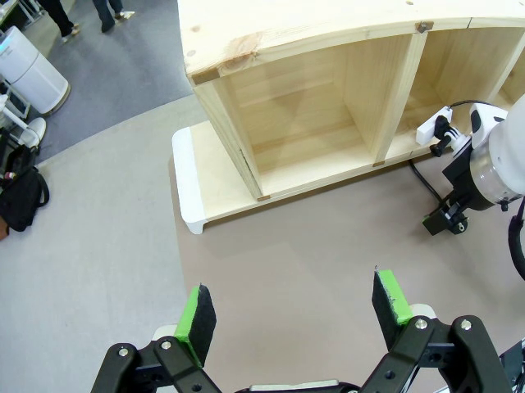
**Does the white base board at (186,184) measure less than 19 mm from side to side?**
no

**Can you tell how far the black bag at (20,196) is from the camera? Answer in a sentence.**
From the lens, the black bag at (20,196) is about 689 mm away.

**Can you tell me whether the white base board at (186,184) or the white power strip at (428,126) is closer to the camera? Answer in a sentence.**
Of the white base board at (186,184) and the white power strip at (428,126), the camera is closer to the white power strip.

